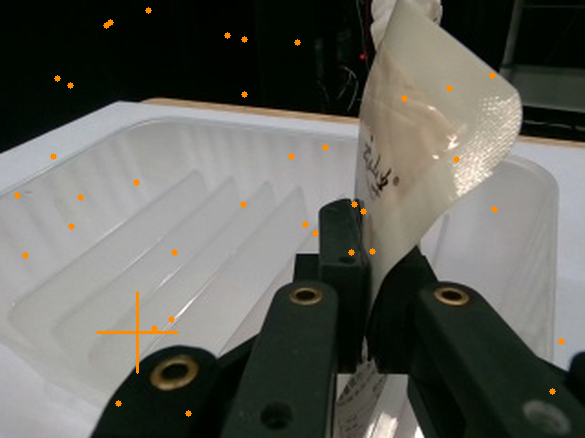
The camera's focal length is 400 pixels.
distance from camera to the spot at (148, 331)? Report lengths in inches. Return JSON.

{"estimate_in": 7.3}

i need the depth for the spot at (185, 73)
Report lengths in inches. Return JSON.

{"estimate_in": 52.0}

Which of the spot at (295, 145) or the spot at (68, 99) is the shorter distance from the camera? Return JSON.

{"estimate": "spot at (295, 145)"}

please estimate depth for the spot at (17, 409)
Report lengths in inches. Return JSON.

{"estimate_in": 8.1}

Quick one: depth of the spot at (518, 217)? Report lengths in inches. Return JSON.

{"estimate_in": 6.6}

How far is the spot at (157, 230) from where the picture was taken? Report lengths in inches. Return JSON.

{"estimate_in": 8.9}

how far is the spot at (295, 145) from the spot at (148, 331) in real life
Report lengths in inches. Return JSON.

{"estimate_in": 4.6}

